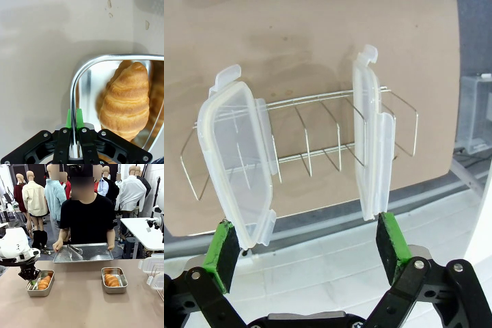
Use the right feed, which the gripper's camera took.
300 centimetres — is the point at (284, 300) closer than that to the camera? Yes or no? Yes.
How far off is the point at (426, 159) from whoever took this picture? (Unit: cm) Approximately 45.9 centimetres.
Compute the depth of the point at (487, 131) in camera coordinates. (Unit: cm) Approximately 160.1 centimetres.
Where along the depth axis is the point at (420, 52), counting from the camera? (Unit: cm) Approximately 36.1 centimetres.
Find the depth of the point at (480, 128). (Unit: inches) Approximately 62.3 inches.
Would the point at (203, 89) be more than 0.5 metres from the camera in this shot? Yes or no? No.
